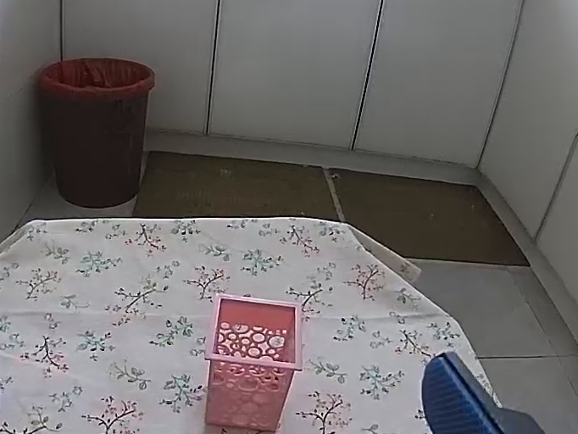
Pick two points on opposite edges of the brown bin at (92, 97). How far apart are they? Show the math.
True size ~ 23.6 cm
Edges: (43, 133), (144, 133)
Apparent size = 144 - 43 = 101 px
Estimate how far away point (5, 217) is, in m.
1.05
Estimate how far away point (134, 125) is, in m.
1.15
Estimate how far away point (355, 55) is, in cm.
126.8
